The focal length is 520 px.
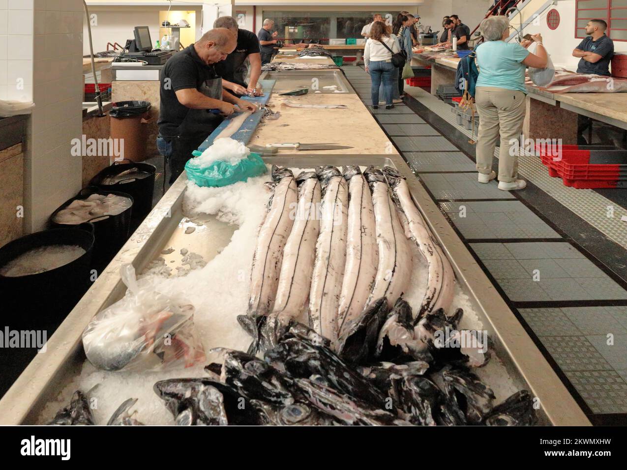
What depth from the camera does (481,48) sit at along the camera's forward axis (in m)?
5.04

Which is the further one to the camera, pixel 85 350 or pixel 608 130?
pixel 608 130

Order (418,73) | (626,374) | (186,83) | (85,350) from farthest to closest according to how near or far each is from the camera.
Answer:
(418,73) → (186,83) → (626,374) → (85,350)

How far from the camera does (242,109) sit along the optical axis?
4.67 metres

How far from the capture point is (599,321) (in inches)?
115

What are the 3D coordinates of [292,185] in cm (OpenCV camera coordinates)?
(-11, -25, 263)

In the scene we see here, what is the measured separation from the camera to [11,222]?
10.4 ft

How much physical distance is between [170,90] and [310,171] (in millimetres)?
2076

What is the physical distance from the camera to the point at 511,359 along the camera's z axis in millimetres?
1404

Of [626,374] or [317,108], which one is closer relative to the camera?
[626,374]

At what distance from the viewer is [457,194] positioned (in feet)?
16.9

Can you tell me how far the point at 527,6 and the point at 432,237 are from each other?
11.8 m

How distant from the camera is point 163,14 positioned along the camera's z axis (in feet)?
52.7

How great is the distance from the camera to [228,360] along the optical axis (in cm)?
135

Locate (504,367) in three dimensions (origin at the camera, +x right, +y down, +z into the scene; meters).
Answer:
(0.53, 0.37, 1.44)

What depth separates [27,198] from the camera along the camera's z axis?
10.9ft

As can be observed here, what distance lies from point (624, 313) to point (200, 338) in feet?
8.41

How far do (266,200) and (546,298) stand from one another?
185 centimetres

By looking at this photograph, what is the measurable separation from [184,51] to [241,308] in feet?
10.0

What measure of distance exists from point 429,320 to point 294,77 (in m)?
6.84

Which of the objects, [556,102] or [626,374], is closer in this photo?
[626,374]

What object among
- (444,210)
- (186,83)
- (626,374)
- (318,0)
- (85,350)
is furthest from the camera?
(318,0)
